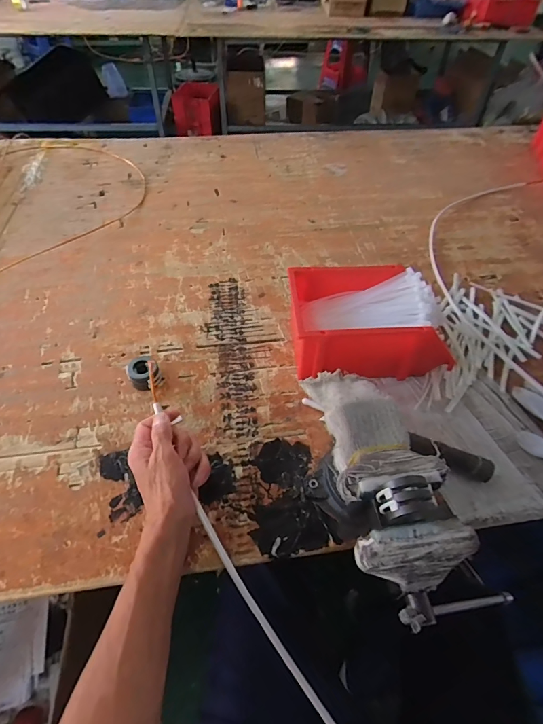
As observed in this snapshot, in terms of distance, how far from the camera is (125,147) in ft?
3.84

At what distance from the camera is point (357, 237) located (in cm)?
89.6

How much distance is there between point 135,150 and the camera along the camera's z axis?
3.760ft

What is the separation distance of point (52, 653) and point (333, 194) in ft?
3.96

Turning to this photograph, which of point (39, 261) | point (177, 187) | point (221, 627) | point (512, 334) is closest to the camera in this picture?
point (221, 627)

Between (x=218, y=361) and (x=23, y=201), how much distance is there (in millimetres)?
723

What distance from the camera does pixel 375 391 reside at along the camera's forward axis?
1.538 feet

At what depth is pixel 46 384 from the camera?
58.1 centimetres

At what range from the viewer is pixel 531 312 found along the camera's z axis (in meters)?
0.73

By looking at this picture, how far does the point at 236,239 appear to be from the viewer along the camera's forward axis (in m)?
0.85

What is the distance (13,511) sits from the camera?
46.1 centimetres

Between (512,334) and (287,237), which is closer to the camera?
(512,334)

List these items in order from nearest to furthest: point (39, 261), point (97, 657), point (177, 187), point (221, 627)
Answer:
point (97, 657), point (221, 627), point (39, 261), point (177, 187)

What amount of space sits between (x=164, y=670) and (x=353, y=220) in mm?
919

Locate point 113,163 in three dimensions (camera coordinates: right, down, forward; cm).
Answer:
(-44.7, -56.0, 108.5)

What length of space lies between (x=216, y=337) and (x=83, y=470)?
0.938 feet

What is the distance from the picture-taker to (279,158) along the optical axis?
1.17m

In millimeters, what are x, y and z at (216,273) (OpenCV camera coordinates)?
(-112, -179, 775)

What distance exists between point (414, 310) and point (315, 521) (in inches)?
13.40

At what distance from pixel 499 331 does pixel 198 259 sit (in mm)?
594

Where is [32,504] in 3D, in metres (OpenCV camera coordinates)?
(-0.290, 0.173, 0.468)

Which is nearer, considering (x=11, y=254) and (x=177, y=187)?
(x=11, y=254)
